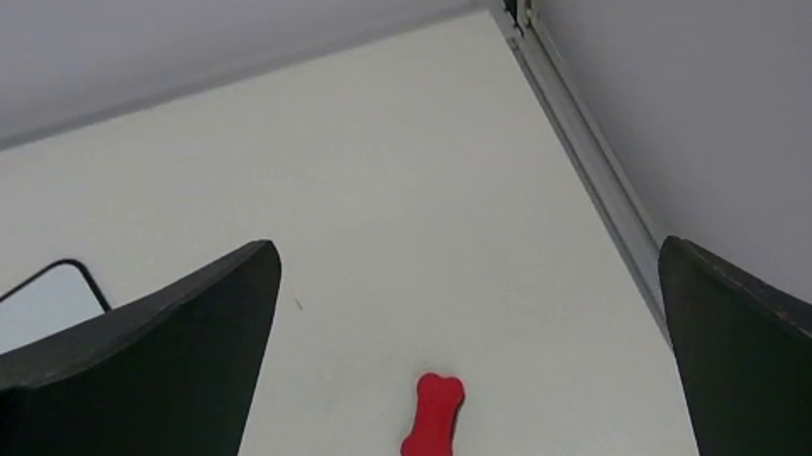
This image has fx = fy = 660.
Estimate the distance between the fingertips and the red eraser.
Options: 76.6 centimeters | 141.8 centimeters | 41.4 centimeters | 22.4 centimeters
41.4 centimeters
